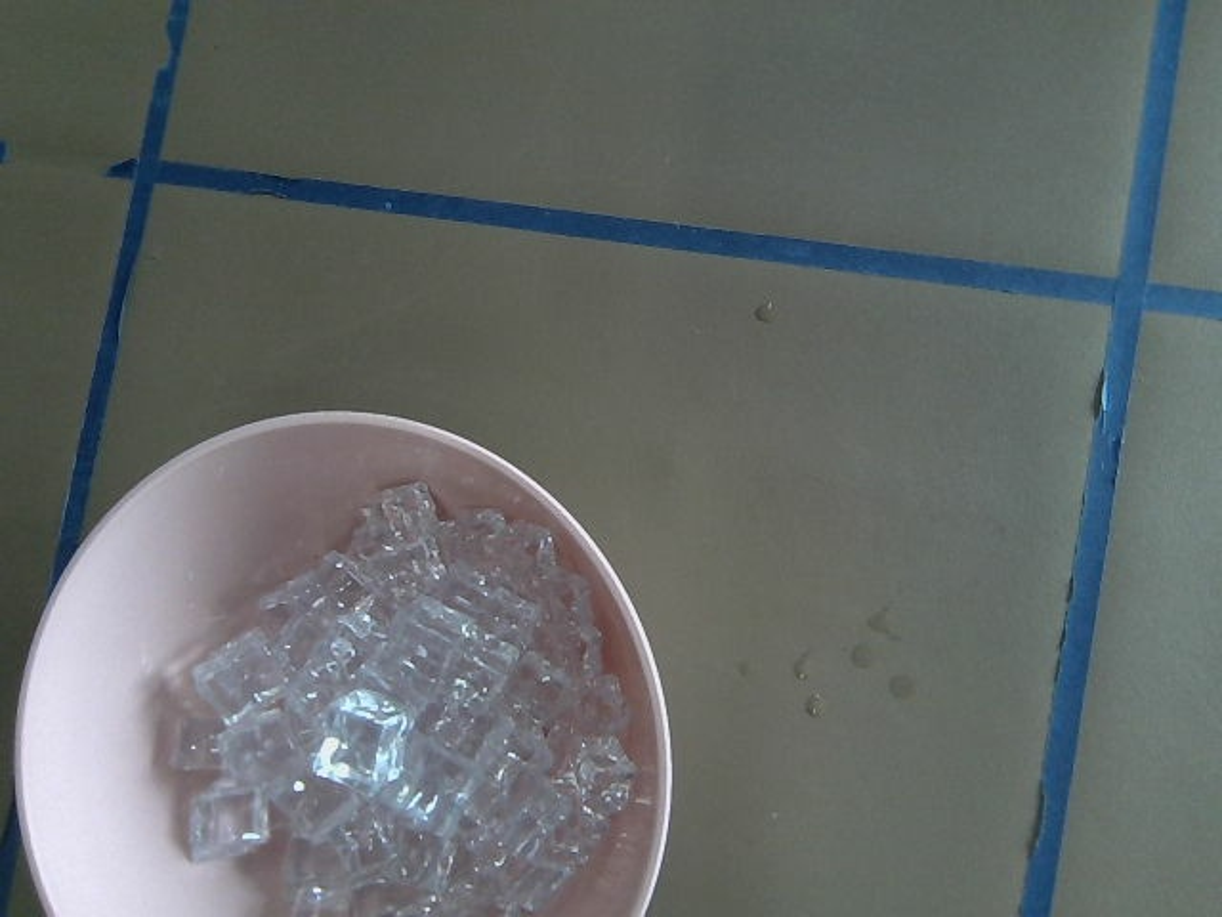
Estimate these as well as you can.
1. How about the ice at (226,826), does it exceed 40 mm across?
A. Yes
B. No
B
